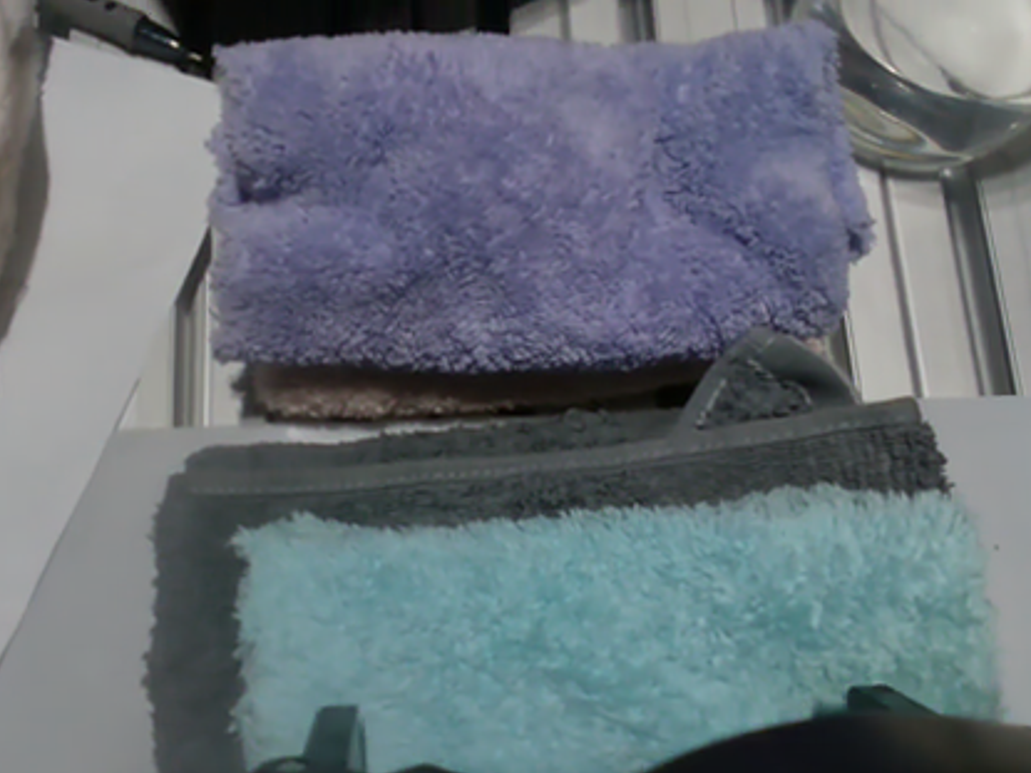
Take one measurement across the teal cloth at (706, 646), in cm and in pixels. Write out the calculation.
Real size ≈ 14.1 cm
Opposite edges: (244, 673), (990, 630)
Size in pixels = √((990 - 244)² + (673 - 630)²) = 747 px
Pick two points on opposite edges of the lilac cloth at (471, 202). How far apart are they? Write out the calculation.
Real size ≈ 15.5 cm
Opposite edges: (212, 210), (861, 192)
Size in pixels = √((861 - 212)² + (210 - 192)²) = 649 px
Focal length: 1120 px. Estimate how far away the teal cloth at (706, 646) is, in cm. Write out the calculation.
Depth = focal length · real size / size in pixels = 1120 · 14.1 / 747 = 21.1 cm
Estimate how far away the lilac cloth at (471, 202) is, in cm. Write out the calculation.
Depth = focal length · real size / size in pixels = 1120 · 15.5 / 649 = 26.7 cm
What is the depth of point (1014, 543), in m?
0.304
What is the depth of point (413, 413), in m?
0.315
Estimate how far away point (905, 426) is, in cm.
25.7
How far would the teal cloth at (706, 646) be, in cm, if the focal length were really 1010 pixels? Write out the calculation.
Depth = focal length · real size / size in pixels = 1010 · 14.1 / 747 = 19.1 cm
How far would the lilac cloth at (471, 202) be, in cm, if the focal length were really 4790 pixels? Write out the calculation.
Depth = focal length · real size / size in pixels = 4790 · 15.5 / 649 = 114.4 cm
